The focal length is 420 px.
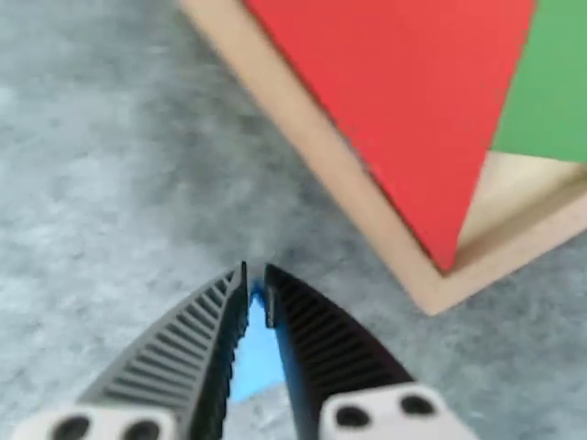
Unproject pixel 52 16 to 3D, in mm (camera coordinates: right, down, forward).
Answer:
(-60, -53, 109)

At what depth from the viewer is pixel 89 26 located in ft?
0.36

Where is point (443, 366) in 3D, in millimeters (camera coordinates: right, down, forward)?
(56, 52, 146)

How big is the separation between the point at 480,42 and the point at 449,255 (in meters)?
0.06

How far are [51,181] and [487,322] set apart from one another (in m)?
0.14

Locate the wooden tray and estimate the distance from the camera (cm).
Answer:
[303, 137], 10.5 cm

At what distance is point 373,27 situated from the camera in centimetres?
9.4

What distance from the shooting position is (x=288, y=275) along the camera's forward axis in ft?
0.39

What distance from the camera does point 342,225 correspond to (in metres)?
0.13

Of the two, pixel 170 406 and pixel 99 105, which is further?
pixel 99 105

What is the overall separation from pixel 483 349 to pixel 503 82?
0.09 meters

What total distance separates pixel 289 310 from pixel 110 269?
2.57 inches

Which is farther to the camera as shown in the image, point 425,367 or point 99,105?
point 425,367

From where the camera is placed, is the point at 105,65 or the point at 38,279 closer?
the point at 105,65

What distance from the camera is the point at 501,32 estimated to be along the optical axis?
0.09 metres

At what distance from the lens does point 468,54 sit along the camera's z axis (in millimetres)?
96

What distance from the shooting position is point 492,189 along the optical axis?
116 millimetres

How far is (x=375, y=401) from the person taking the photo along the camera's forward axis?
7.4 cm
